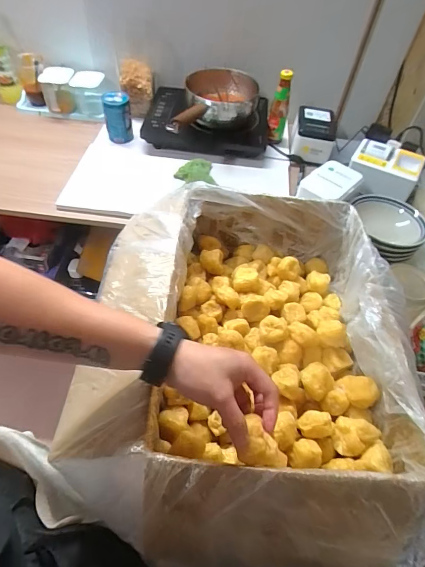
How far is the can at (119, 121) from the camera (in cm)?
94.2
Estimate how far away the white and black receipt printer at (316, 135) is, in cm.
98.9
